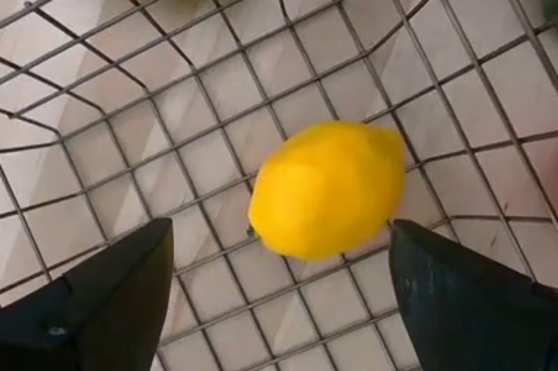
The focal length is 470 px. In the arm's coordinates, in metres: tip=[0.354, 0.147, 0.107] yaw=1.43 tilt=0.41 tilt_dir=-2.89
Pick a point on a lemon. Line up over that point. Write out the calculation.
Lemon: at (327, 189)
Where the gripper would land: (302, 209)
Gap right in the picture ≈ 0.010 m
Gap up in the picture ≈ 0.008 m
Picture right, in the arm's axes = (cos(yaw), sin(yaw)) = (cos(1.43), sin(1.43)) = (0.140, 0.990)
Picture up, in the arm's axes = (-sin(yaw), cos(yaw)) = (-0.990, 0.140)
Move = gap right × picture right + gap up × picture up = 0.010 × (0.140, 0.990) + 0.008 × (-0.990, 0.140) = (-0.007, 0.011) m
New position = tip + move = (0.354, 0.147) + (-0.007, 0.011) = (0.347, 0.158) m
Length of the move = √((-0.007)² + 0.011²) = 0.013 m
Already lined up (within 0.02 m)? 0.013 < 0.02, so yes
